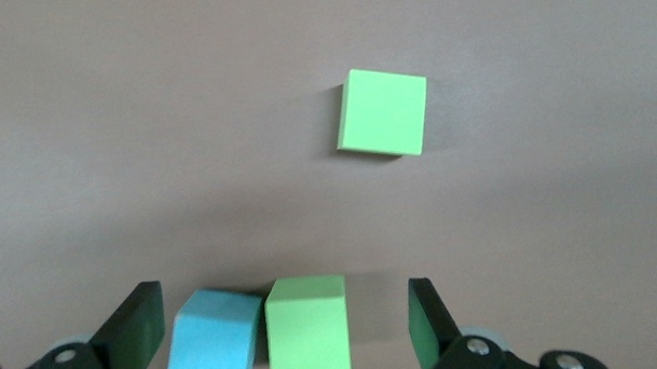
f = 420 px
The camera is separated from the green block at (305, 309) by 31 centimetres.
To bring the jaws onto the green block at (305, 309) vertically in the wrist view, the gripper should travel 9 centimetres down.
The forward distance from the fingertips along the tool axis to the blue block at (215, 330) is 14 centimetres.
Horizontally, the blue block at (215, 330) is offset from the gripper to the left.
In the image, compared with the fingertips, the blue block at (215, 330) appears lower.
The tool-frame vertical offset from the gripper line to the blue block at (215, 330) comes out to 11 centimetres down.
